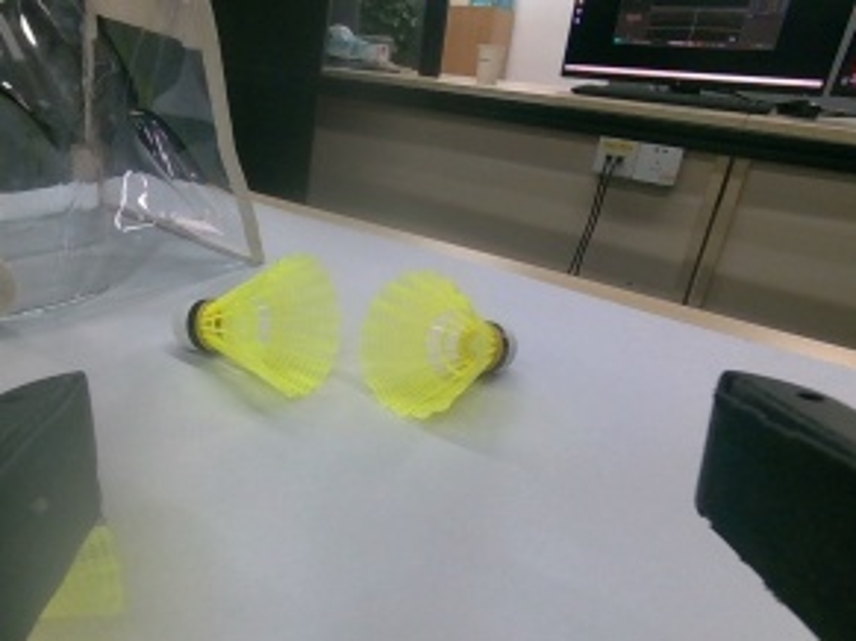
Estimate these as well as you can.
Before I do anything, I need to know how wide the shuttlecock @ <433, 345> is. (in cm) Around 6.0 cm, I'd say.
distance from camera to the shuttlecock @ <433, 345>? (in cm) Roughly 30.9 cm from the viewpoint.
